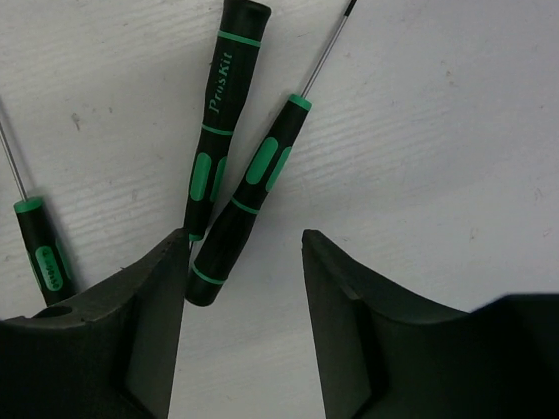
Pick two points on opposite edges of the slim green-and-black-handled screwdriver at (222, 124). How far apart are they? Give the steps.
True span ≈ 9.6 cm
Edge pixels: (199, 239), (248, 0)
Apparent span = √((248 - 199)² + (239 - 0)²) = 244 px
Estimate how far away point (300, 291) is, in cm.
19.1
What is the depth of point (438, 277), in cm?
19.5
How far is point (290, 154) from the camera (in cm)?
16.9
